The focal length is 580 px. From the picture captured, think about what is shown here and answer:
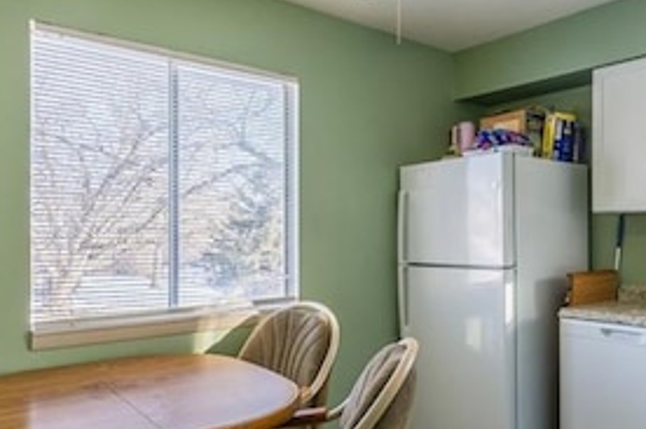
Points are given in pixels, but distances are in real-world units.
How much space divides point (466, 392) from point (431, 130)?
5.47 feet

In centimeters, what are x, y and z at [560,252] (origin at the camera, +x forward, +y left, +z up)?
(309, -133, -21)

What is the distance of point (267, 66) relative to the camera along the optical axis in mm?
3072

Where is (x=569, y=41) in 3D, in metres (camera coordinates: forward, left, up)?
(3.15, -1.40, 0.97)

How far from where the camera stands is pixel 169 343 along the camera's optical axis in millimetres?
2694

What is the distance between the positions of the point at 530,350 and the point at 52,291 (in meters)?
2.24

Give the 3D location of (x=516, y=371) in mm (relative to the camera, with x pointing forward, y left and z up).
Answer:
(2855, -996, -800)

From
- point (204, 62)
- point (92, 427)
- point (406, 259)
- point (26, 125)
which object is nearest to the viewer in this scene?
point (92, 427)

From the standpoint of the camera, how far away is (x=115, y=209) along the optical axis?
262 cm

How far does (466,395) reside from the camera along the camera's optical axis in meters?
3.02

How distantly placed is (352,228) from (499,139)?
974mm

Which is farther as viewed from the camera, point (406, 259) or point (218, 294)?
point (406, 259)

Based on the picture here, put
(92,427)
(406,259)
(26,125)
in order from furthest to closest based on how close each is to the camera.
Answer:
(406,259) > (26,125) > (92,427)

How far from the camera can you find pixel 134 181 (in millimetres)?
2669

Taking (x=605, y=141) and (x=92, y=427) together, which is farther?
(x=605, y=141)

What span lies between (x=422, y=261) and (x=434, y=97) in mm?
1158

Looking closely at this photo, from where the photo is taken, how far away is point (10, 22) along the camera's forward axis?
240 cm

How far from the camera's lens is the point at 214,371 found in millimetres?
2300

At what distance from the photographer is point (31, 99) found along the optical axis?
244 centimetres

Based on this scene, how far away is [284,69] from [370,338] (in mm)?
1588

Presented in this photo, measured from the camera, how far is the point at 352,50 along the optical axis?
3384 millimetres

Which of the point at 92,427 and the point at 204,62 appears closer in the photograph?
the point at 92,427

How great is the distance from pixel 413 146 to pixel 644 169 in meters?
1.36
